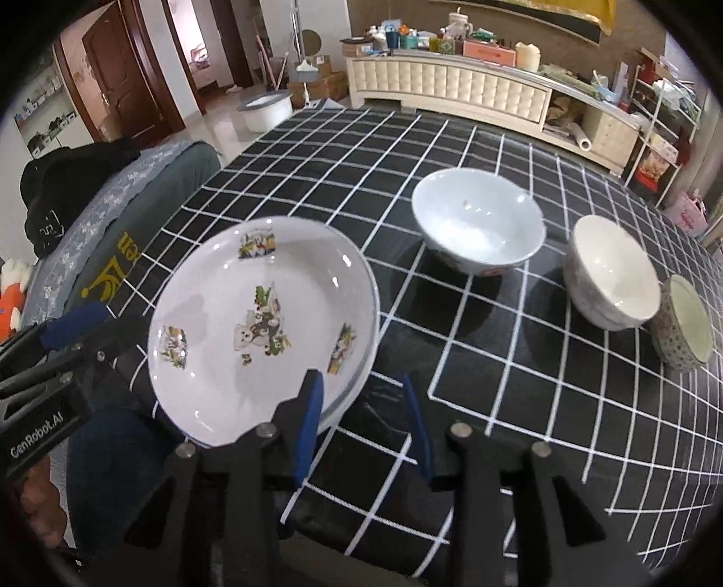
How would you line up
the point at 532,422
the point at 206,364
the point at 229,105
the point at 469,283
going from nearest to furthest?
the point at 532,422, the point at 206,364, the point at 469,283, the point at 229,105

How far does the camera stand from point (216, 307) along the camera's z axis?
0.20 meters

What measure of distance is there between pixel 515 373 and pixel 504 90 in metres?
1.49

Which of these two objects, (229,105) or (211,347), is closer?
(211,347)

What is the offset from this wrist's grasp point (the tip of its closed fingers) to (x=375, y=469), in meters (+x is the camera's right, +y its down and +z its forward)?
(0.007, 0.067, 0.026)

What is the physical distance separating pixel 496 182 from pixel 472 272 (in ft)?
0.33

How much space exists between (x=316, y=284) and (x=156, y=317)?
0.440ft

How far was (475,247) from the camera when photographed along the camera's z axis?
0.22 m

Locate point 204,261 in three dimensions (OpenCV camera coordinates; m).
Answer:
(-0.132, -0.038, 0.203)

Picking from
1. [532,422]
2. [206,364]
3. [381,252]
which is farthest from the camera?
[381,252]

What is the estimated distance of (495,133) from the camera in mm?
353

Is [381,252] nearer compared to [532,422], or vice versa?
[532,422]

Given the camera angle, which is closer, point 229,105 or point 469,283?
point 469,283

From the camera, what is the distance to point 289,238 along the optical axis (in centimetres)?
20.8

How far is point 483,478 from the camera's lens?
0.179 ft

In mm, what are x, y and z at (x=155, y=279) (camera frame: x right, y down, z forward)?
(-244, -33, 258)

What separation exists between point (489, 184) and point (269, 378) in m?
0.24

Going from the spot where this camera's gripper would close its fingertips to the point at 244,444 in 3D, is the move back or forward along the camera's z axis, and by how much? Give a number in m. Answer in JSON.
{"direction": "back", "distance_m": 0.061}

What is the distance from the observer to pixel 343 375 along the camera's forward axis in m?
0.15

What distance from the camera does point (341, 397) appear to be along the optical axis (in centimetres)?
14.2

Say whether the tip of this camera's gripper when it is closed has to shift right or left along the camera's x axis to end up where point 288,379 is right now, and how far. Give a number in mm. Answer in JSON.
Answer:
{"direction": "left", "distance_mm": 49}

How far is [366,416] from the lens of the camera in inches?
6.84

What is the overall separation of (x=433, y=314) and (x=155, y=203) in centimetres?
59.4

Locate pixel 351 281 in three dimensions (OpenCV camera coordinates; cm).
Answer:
(-0.7, -1.7, 18.2)

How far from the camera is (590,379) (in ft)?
0.54

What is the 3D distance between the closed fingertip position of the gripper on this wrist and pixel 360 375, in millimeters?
21

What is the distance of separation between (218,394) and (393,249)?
0.611 feet
